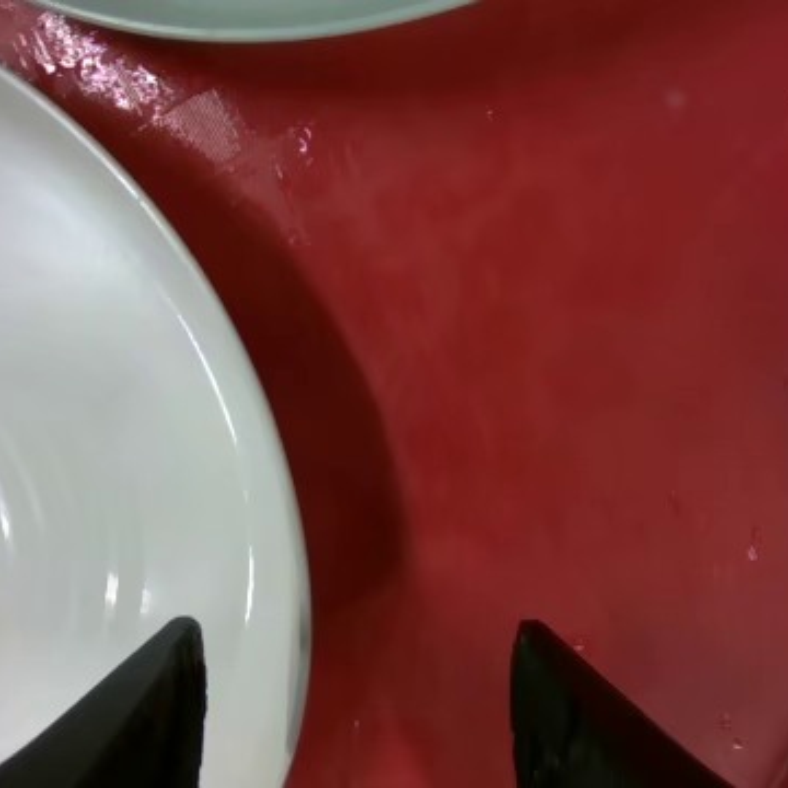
Question: Would the part of the tray at column 670, row 329 be in the half of this photo touching the neighbouring image if the neighbour went on the left?
Answer: no

Question: If the tray at column 670, row 329 were pushed to the left in the image, would it end up nearer the photo's centre?
Answer: yes

